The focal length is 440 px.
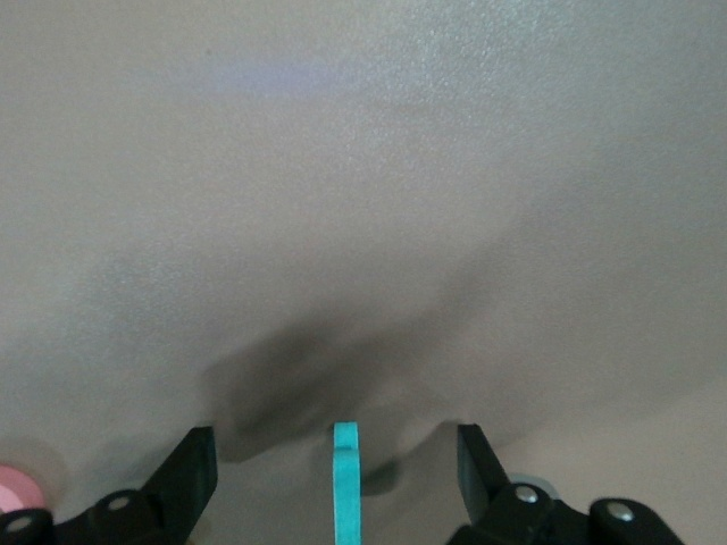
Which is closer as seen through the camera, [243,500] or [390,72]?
[390,72]

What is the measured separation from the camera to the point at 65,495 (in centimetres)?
15.7

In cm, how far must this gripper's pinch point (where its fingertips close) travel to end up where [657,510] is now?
12.5

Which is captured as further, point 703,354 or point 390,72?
point 703,354

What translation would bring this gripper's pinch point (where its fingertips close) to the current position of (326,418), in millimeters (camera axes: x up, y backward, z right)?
(9, 10, -3)

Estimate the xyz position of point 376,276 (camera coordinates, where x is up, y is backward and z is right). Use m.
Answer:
(-0.001, -0.145, 0.003)

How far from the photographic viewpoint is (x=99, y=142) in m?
0.135

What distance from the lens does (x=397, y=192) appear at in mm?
140

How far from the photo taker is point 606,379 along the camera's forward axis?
0.154 m

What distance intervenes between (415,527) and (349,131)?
0.144 metres

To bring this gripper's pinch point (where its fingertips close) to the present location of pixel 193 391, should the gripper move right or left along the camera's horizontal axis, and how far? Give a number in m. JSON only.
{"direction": "left", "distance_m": 0.049}

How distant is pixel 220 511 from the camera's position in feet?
0.525

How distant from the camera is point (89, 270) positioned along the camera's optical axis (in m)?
0.142

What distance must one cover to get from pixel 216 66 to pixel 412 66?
59 millimetres

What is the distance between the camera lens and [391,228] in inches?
5.60

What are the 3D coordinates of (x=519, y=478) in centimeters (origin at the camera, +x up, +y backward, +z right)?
(-7.5, -16.1, 5.7)

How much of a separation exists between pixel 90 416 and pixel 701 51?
232 millimetres

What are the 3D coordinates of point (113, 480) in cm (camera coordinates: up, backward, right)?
(-7.4, -15.7, -9.1)

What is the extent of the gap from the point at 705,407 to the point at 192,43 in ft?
0.696

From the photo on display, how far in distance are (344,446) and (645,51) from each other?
0.156 m

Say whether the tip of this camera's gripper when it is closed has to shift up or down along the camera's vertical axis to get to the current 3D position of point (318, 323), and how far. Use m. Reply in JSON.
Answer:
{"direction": "up", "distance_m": 0.043}

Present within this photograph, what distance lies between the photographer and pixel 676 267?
147 millimetres

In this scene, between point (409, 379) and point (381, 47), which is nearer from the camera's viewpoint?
point (381, 47)

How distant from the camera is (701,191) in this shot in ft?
0.468

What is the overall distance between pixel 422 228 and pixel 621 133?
0.070 m
